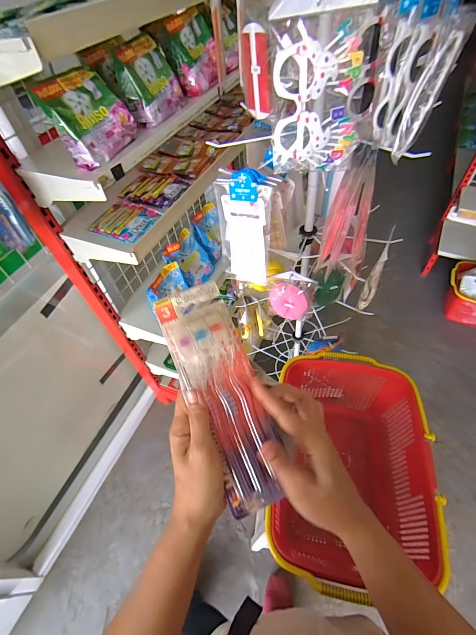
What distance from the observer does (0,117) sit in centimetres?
64.5

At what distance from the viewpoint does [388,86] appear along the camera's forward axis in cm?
39.2

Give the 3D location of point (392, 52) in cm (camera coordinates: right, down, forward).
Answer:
(17.8, -30.6, 36.1)

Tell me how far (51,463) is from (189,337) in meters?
1.349

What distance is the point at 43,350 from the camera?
1287 millimetres

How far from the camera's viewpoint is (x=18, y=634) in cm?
110.0

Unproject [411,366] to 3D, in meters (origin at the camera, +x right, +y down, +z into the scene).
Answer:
(0.850, 0.241, 1.531)

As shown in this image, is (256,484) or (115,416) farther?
(115,416)

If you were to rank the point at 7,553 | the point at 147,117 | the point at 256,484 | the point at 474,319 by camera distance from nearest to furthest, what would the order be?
the point at 256,484 < the point at 147,117 < the point at 7,553 < the point at 474,319

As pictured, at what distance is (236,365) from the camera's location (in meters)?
0.328

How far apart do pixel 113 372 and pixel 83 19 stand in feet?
4.105

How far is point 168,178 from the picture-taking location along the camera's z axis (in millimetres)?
835

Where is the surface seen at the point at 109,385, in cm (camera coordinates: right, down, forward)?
(-61.0, 32.0, 148.4)

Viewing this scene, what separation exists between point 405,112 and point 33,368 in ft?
4.687

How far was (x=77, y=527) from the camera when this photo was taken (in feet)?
4.252

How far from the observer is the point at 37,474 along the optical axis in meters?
1.251

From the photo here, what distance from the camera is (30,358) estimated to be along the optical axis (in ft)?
4.097

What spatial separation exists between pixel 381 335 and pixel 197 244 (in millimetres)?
1112

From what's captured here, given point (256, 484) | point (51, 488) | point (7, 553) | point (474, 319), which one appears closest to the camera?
point (256, 484)

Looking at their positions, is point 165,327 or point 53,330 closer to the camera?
point 165,327

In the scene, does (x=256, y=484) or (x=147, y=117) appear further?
(x=147, y=117)

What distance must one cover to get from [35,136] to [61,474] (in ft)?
4.153

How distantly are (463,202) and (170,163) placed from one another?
1.976 meters
